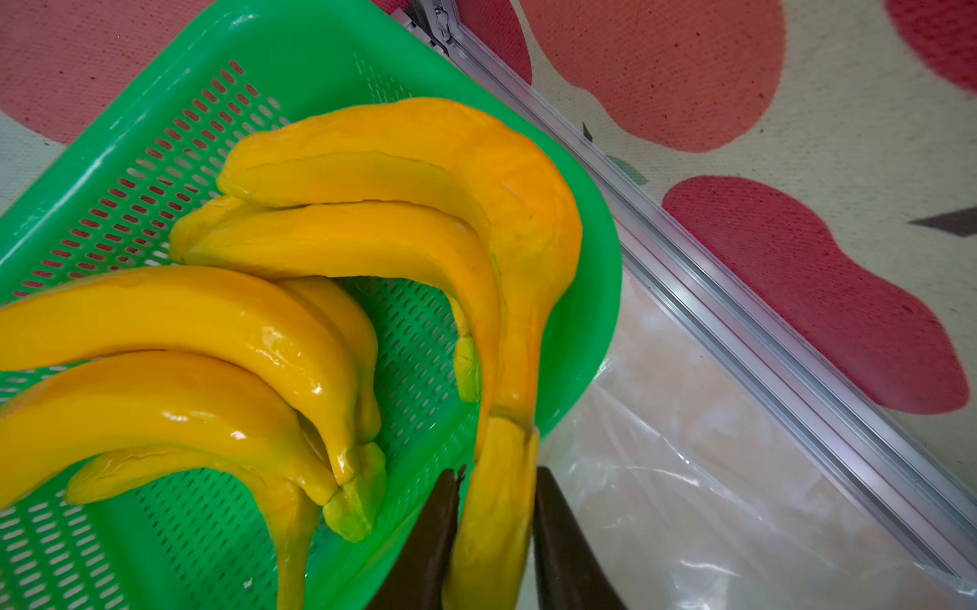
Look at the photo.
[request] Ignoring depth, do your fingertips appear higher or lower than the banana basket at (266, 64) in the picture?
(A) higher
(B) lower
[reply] B
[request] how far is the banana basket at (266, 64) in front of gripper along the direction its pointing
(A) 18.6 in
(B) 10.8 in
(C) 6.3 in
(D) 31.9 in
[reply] C
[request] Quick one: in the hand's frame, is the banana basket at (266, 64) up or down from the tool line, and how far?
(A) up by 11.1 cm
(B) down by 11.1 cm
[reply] A
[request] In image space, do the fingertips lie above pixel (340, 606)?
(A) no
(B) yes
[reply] B
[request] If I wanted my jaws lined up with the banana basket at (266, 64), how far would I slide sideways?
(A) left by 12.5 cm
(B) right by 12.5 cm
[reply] A
